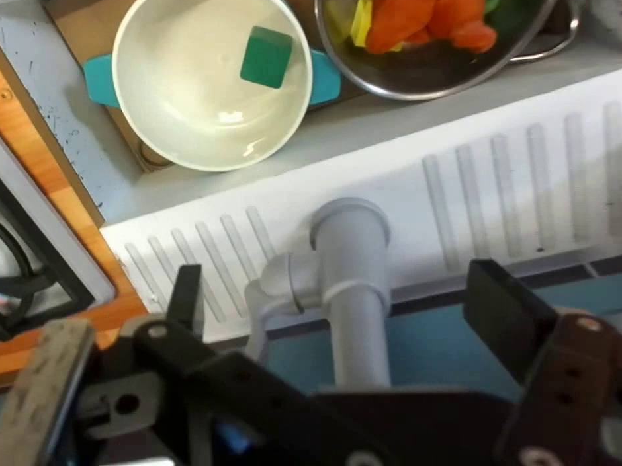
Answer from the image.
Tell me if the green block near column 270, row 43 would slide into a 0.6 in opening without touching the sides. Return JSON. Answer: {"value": false}
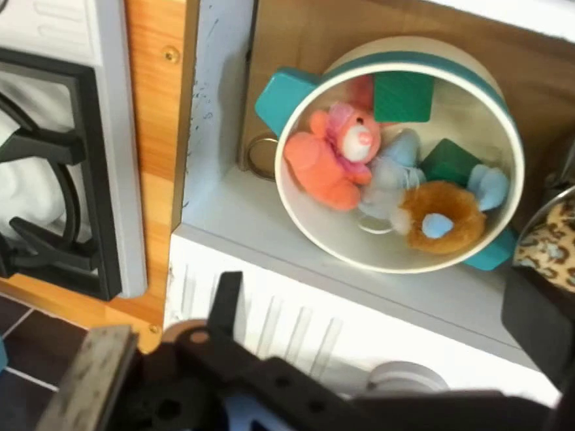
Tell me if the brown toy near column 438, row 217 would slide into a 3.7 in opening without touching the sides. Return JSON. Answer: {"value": true}
